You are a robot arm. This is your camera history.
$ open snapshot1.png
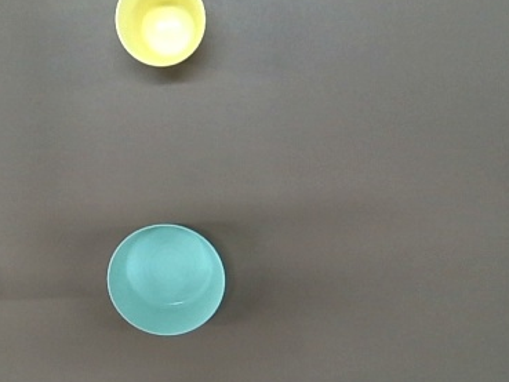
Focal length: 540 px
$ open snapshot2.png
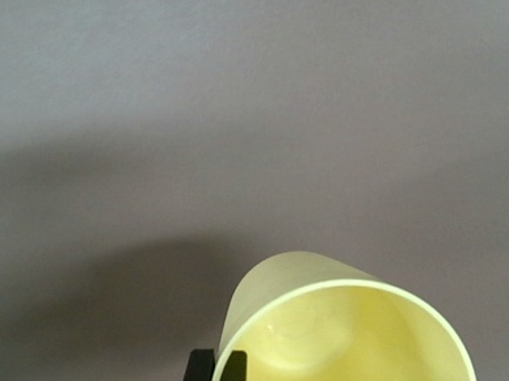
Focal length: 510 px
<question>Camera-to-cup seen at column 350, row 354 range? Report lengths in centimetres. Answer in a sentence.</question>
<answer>The cup seen at column 350, row 354 sits 21.1 cm from the camera.</answer>
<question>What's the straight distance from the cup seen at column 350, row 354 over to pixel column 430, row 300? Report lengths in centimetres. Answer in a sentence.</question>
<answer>The distance separating the cup seen at column 350, row 354 and pixel column 430, row 300 is roughly 18.1 cm.</answer>
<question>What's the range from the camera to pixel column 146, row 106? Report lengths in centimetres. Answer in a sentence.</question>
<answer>The distance from the camera to pixel column 146, row 106 comes out to 28.1 cm.</answer>
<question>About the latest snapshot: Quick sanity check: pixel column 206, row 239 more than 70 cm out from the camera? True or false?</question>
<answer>false</answer>
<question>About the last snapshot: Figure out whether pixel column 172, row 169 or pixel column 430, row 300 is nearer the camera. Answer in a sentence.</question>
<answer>In the depth comparison of pixel column 430, row 300 and pixel column 172, row 169, the closer one is pixel column 172, row 169.</answer>
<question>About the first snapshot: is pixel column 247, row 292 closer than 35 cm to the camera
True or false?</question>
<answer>false</answer>
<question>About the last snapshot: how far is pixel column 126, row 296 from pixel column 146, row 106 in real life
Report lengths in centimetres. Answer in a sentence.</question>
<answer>Measured point to point, pixel column 146, row 106 and pixel column 126, row 296 are 11.1 cm apart.</answer>
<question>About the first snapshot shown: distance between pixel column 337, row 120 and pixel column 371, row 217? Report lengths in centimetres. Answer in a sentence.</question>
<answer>distance from pixel column 337, row 120 to pixel column 371, row 217 is roughly 11.0 cm</answer>
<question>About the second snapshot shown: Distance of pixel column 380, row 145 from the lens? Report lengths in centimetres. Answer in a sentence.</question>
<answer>The camera depth at pixel column 380, row 145 is 33.3 cm.</answer>
